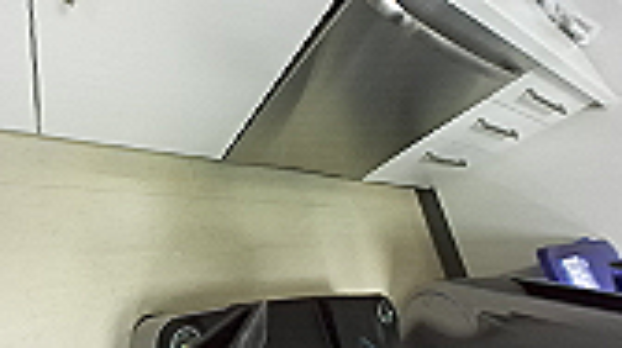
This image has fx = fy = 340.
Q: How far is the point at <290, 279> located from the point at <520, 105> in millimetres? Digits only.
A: 955
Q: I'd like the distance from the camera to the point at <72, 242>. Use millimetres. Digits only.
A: 863
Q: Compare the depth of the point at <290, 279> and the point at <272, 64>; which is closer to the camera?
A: point at <272, 64>
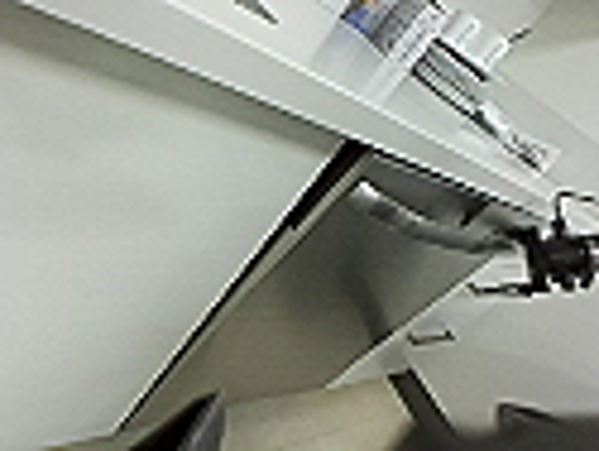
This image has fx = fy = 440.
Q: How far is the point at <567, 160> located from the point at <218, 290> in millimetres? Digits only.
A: 1207
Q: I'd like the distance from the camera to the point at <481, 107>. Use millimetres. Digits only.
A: 1220
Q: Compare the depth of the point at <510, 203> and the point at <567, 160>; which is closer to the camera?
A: point at <510, 203>
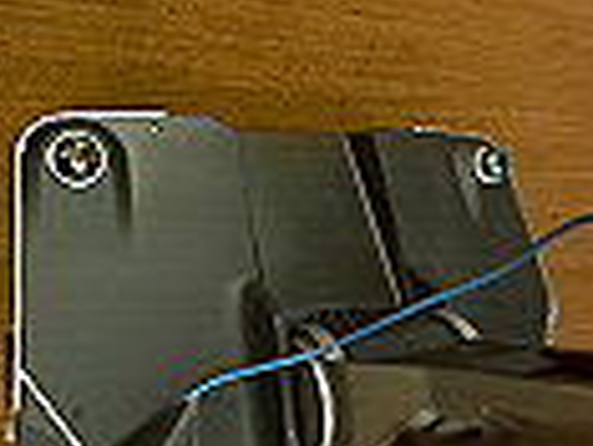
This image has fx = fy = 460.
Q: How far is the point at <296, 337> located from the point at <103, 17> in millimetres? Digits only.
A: 658
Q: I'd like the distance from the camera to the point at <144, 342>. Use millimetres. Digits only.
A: 413
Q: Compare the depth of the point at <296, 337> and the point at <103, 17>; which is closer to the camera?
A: point at <296, 337>
